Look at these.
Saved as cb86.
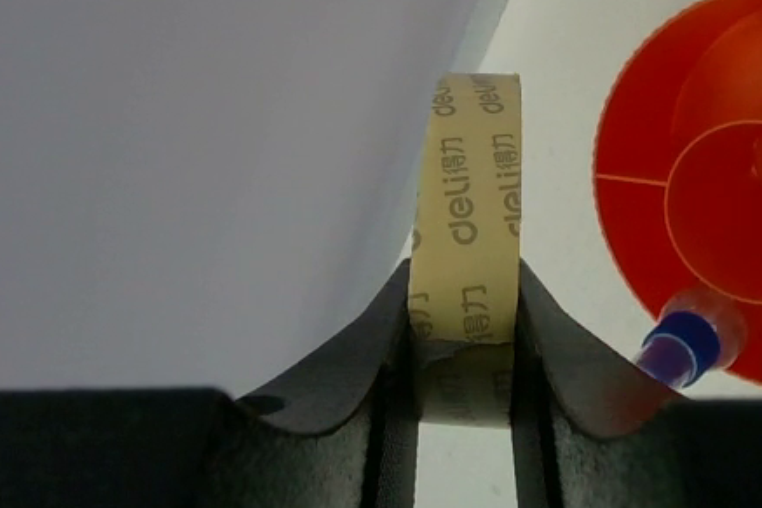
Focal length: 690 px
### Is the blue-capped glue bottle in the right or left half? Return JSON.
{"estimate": "right"}

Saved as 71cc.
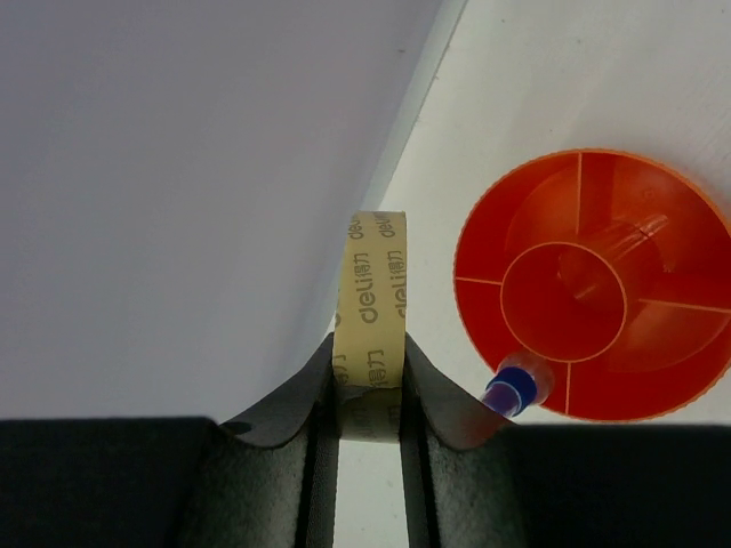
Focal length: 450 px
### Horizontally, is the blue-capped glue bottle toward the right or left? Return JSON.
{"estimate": "right"}

